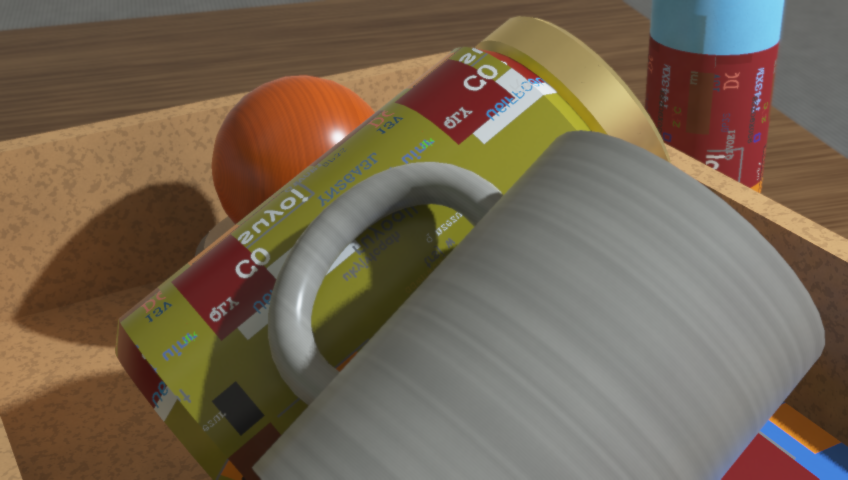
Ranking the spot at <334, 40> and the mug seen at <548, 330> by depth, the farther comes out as the spot at <334, 40>.
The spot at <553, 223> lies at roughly 0.217 m from the camera.
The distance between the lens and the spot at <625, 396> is 0.203 m.
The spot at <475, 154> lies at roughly 0.280 m from the camera.
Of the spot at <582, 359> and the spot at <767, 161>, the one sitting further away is the spot at <767, 161>.
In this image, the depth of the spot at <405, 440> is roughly 0.202 m.
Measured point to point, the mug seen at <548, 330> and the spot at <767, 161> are 0.420 m apart.
